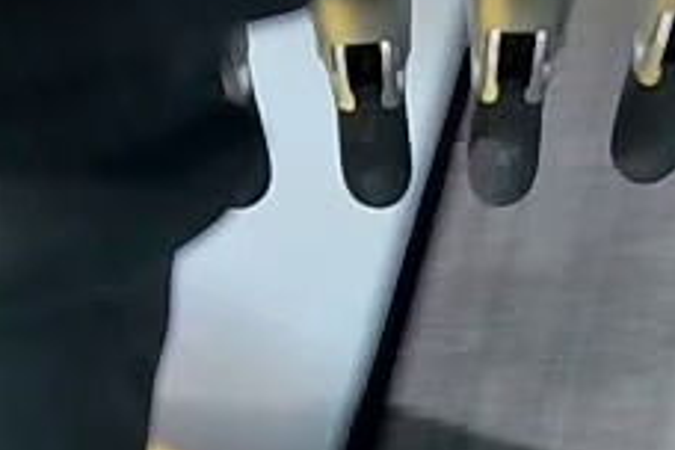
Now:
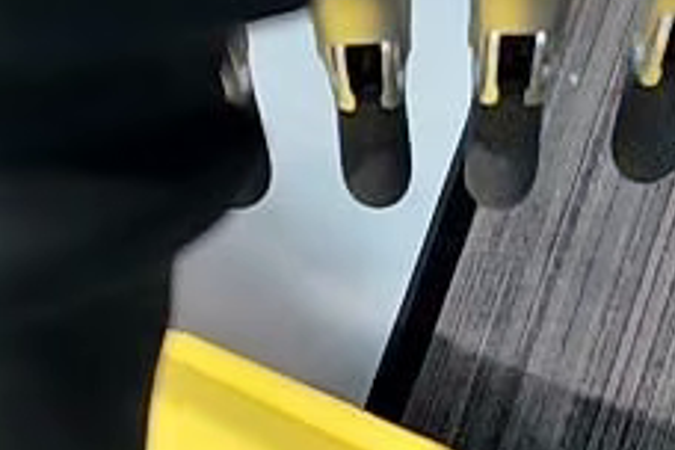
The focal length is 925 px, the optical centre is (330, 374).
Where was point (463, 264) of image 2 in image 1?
[410, 337]
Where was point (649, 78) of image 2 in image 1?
on the gripper
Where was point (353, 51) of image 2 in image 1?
on the gripper
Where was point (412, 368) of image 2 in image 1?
[370, 432]
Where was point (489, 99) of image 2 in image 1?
on the gripper
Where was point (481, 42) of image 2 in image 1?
on the gripper
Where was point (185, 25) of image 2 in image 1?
on the gripper
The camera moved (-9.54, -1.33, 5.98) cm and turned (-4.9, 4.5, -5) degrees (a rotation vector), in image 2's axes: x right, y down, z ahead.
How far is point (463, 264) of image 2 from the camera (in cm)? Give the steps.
Match in image 1: (410, 337)
Lens distortion: small
Corrected for the turn = (410, 337) rotated by (4.9, -4.5, 5) degrees = (344, 262)
Shift in x = 344 - 463 = -119 px
Pixels from centre = 344 - 330 = 14 px
Depth = (focal length * move right - pixels from centre * move ahead) / shift = (925 * (-9.54) - 14 * 5.98) / (-119) = (-8824.5 - 83.72) / (-119) = -8908.22 / (-119) = 74.9 cm
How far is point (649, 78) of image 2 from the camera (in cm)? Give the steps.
Match in image 1: it moves with the camera, so can't triangulate
Depth: about 15.0 cm
